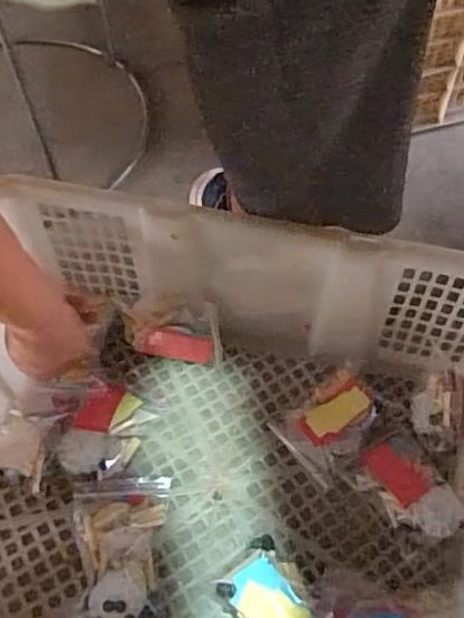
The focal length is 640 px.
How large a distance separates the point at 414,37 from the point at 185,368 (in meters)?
0.395

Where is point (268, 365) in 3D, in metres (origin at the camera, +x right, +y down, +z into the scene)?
(0.036, 0.056, 0.637)

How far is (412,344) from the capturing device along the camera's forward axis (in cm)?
60.2

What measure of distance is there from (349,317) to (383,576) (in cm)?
21.8

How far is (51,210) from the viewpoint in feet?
1.851

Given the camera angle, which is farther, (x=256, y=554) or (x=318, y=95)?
(x=256, y=554)

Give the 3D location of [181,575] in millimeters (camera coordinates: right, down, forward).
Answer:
(-41, 218, 541)

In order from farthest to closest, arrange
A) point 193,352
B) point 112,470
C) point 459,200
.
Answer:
1. point 459,200
2. point 193,352
3. point 112,470

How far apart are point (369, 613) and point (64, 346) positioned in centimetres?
31.6

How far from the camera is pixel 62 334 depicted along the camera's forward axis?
0.507m

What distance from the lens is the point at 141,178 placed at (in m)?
0.776

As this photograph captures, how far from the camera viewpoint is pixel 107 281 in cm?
64.0

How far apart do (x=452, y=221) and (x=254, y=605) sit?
467 millimetres

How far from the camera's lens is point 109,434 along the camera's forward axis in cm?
57.9

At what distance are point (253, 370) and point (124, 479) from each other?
159 millimetres

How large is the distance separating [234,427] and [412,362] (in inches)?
7.15

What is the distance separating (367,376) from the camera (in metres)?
0.626

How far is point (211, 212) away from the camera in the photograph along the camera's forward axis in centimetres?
52.4

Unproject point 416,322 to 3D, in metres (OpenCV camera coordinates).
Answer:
(0.169, 0.012, 0.574)

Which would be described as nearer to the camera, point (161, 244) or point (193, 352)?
point (161, 244)

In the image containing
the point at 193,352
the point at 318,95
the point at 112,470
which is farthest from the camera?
the point at 193,352

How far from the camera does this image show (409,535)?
1.753ft

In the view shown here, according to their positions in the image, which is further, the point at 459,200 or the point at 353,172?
the point at 459,200
